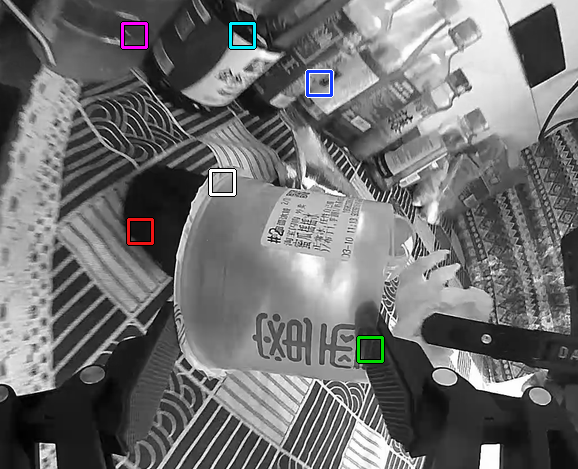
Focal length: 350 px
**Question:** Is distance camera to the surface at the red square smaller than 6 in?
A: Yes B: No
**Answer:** B

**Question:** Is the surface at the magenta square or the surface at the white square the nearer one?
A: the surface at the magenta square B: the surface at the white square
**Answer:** B

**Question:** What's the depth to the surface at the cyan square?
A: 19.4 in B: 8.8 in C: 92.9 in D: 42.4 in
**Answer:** B

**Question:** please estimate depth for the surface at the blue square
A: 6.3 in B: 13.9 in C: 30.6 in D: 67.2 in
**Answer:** B

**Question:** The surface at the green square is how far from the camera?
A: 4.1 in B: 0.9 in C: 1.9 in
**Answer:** A

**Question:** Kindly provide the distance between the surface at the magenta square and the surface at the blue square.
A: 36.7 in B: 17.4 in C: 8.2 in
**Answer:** C

